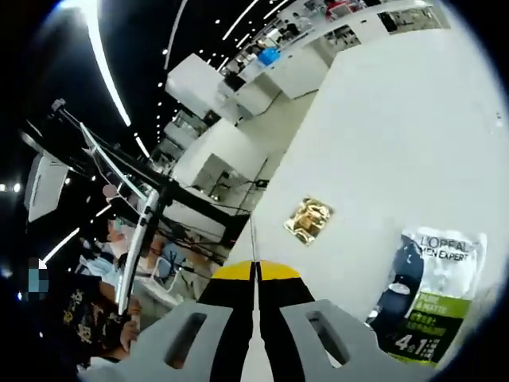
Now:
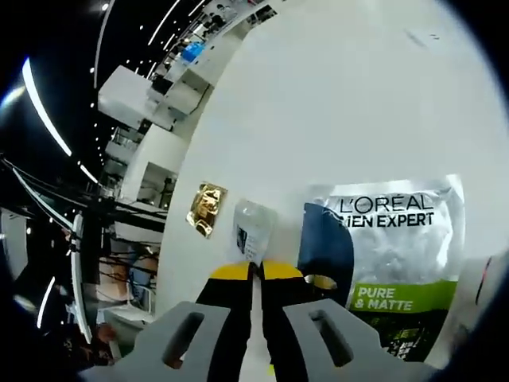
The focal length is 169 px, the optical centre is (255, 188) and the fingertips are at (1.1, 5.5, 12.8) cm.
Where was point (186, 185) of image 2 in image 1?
[280, 193]
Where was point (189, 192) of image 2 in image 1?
[287, 200]
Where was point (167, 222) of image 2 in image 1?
[254, 222]
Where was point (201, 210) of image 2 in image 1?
[304, 221]
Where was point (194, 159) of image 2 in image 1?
[291, 169]
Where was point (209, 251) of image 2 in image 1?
[308, 257]
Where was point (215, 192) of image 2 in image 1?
[322, 209]
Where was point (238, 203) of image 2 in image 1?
[343, 222]
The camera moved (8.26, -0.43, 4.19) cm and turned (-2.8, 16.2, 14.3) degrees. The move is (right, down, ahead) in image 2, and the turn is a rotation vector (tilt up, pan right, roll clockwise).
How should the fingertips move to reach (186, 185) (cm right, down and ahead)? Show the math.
Same point in image 1: (280, 193)
Lens distortion: too large to triangulate
Estimated depth ≈ 28.0 cm
Right of the camera ≈ -12.3 cm
Down from the camera ≈ -0.6 cm
Offset = (right, down, depth) - fingertips = (-12.3, -0.6, 28.0) - (1.1, 5.5, 12.8) = (-13.4, -6.1, 15.2) cm
Would closing now pinch that exact spot? no
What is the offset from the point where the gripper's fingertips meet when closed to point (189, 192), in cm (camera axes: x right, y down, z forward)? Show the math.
Same point in image 1: (287, 200)
Lens distortion: too large to triangulate
Estimated depth ≈ 26.1 cm
Right of the camera ≈ -10.8 cm
Down from the camera ≈ 0.8 cm
Offset = (right, down, depth) - fingertips = (-10.8, 0.8, 26.1) - (1.1, 5.5, 12.8) = (-11.9, -4.7, 13.3) cm
Would closing now pinch that exact spot? no
